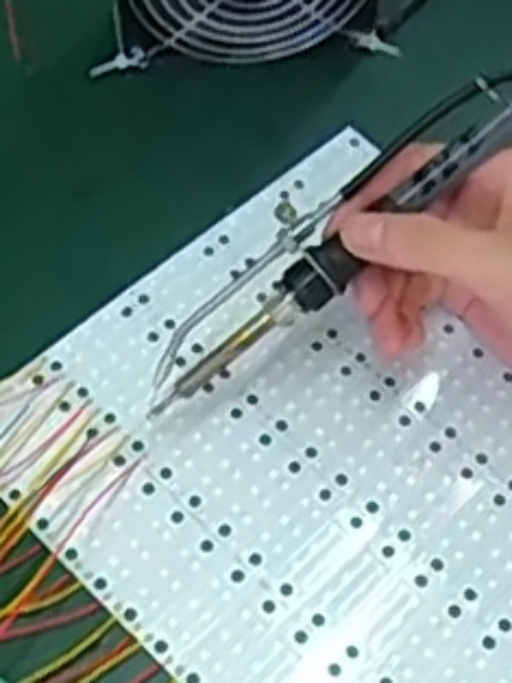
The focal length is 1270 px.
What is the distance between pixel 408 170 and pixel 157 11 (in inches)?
6.03

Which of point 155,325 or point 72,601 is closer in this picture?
point 72,601

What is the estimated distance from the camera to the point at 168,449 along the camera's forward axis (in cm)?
48.8

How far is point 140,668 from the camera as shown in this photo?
17.48 inches

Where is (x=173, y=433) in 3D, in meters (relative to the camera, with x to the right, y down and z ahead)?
(-0.032, 0.035, 0.491)

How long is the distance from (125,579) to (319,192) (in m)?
0.20

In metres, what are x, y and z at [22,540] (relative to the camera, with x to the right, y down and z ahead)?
(-0.084, 0.071, 0.466)

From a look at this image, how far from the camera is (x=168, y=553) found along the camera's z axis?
466 mm

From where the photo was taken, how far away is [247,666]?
0.45m

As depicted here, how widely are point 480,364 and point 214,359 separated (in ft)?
0.38

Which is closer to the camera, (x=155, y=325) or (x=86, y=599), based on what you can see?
(x=86, y=599)

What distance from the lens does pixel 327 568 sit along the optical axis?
0.46 metres

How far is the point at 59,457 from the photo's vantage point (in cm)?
48.3

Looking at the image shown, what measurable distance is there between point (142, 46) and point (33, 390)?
0.597 ft

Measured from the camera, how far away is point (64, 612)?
0.45m

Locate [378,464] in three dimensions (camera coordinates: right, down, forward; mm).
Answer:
(47, 47, 488)

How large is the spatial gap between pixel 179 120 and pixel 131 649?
25.6 cm

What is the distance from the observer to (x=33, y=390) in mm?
499

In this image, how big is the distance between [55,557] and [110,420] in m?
0.06

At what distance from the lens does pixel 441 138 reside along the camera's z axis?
0.50m
